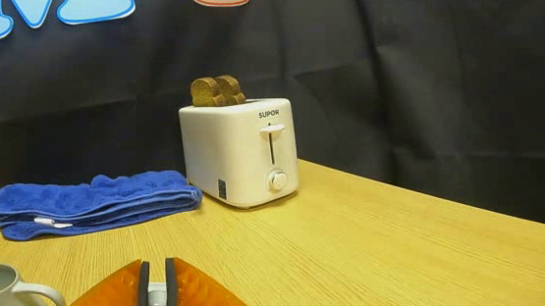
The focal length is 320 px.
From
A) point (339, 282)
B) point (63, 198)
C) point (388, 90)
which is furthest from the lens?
point (388, 90)

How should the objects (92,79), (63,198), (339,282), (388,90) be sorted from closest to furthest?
(339,282) < (63,198) < (92,79) < (388,90)

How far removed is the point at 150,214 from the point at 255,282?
0.780 ft

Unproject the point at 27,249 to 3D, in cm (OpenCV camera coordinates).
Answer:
(-28.8, 15.1, 28.9)

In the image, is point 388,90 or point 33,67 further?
point 388,90

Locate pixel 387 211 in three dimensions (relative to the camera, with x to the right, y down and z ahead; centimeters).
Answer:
(15.5, 8.5, 38.8)

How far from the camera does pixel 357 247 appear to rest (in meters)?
0.31

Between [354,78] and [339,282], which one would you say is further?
[354,78]

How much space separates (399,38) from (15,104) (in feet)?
2.59

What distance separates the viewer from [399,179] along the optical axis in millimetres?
666

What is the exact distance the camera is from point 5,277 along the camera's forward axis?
5.83 inches

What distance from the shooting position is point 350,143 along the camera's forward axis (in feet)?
2.40

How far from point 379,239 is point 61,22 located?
2.144 feet

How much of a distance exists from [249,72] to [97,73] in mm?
336

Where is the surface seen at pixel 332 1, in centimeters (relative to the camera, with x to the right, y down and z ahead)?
(17.1, -38.7, 66.2)

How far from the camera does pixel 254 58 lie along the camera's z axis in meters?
0.70

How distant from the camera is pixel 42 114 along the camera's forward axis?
1.516 ft

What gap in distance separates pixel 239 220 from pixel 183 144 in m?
0.25

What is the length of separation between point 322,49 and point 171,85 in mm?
367

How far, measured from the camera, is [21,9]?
396 mm

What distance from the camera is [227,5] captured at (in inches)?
25.22

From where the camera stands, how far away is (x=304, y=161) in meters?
0.70

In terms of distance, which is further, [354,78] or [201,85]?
[354,78]
